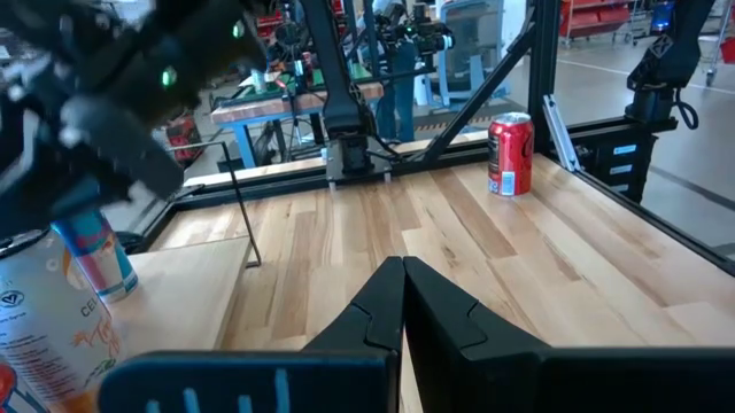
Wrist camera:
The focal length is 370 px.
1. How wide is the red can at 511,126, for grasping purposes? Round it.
About 6 cm.
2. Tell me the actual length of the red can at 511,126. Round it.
13 cm end to end.
